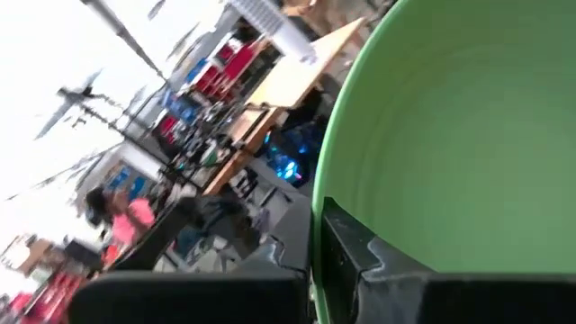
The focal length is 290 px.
<question>In this picture, how far from the camera is the spot at [517, 139] (centimetres)?</question>
<answer>13.8</answer>
<question>In this picture, how far from the camera is the spot at [315, 99] (centimetres)?</question>
<answer>243.4</answer>
<question>In this picture, how far from the camera is the spot at [536, 37] (centimetres)?</question>
<answer>12.6</answer>
<question>In this picture, how far from the camera is the spot at [377, 194] (centimetres)?</question>
<answer>12.8</answer>
